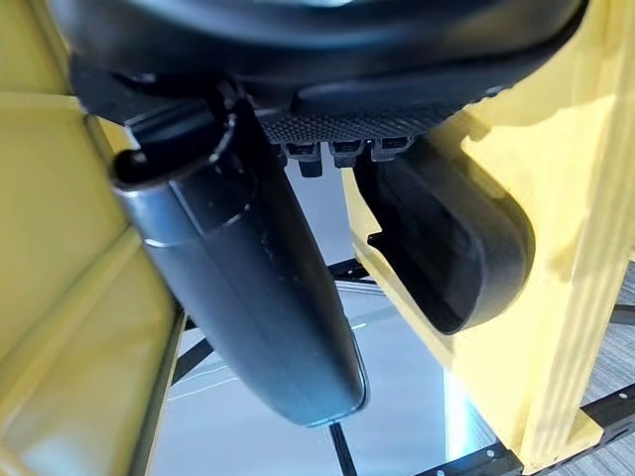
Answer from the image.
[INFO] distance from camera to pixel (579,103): 144 millimetres
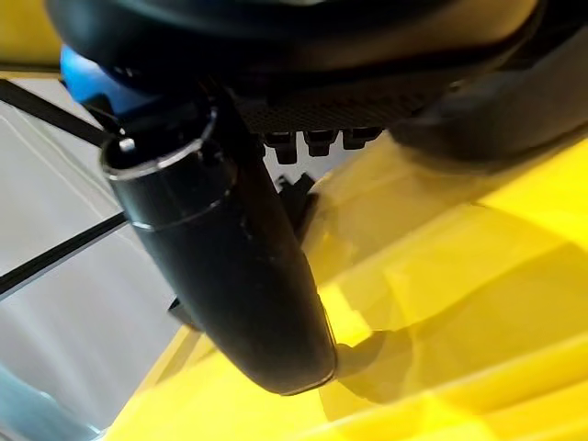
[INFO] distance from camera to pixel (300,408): 112 millimetres
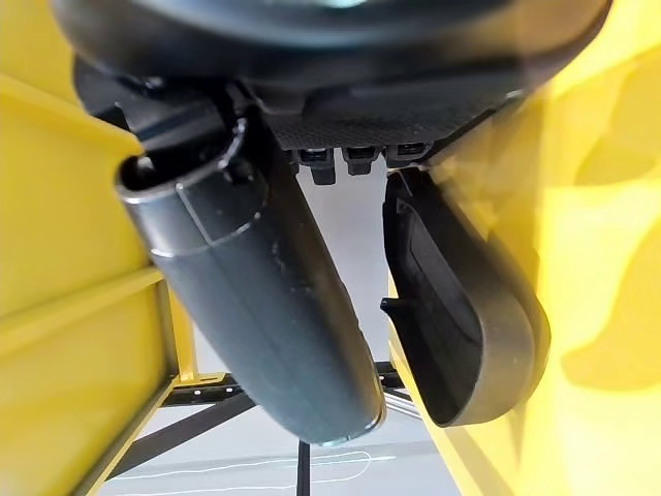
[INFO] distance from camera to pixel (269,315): 58 millimetres
